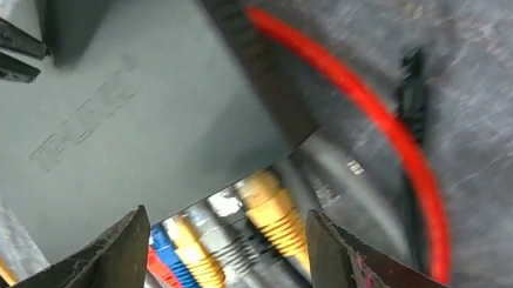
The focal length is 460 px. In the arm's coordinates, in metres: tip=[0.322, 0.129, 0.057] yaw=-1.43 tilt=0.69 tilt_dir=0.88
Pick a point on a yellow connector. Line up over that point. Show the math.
Yellow connector: pixel (270, 207)
Spot straight below the gripper: (251, 202)
Error right in the image ≈ 0.007 m
Error up in the image ≈ -0.001 m
Image right, in the arm's axes = (cos(yaw), sin(yaw)) = (cos(-1.43), sin(-1.43)) = (0.140, -0.990)
Image up, in the arm's axes = (-sin(yaw), cos(yaw)) = (0.990, 0.140)
Move = error right × image right + error up × image up = 0.007 × (0.140, -0.990) + (-0.001) × (0.990, 0.140) = (0.000, -0.007) m
Goal = tip + move = (0.322, 0.129) + (0.000, -0.007) = (0.322, 0.122) m
Length of the move = √(0.000² + (-0.007)²) = 0.007 m
Lined up already (within 0.02 m)? 0.007 < 0.02, so yes
